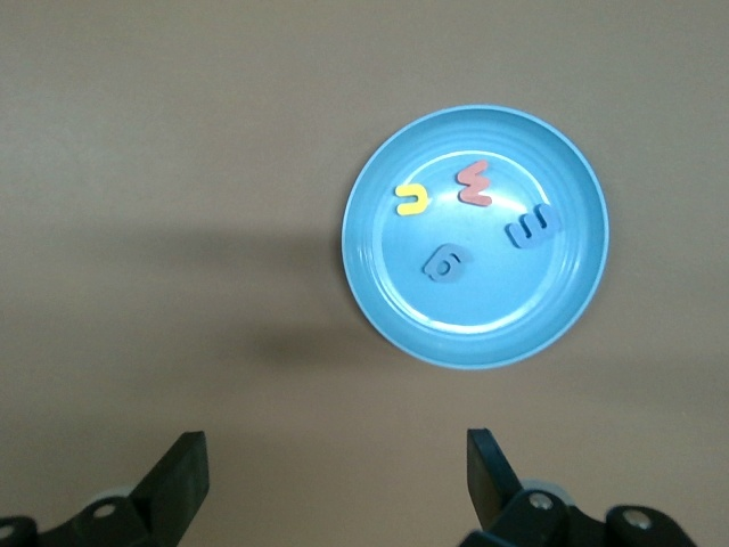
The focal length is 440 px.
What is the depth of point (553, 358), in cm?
36.2
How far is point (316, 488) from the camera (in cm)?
39.3
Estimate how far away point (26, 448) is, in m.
0.404
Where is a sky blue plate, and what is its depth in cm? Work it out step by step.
Location: (478, 321)
Opposite edges: (380, 332), (570, 142)
Apparent size = √((570 - 380)² + (332 - 142)²) = 269 px
True size ≈ 19.7 cm
Depth = focal length × true size / apparent size = 440 × 19.7 / 269 = 32.2 cm
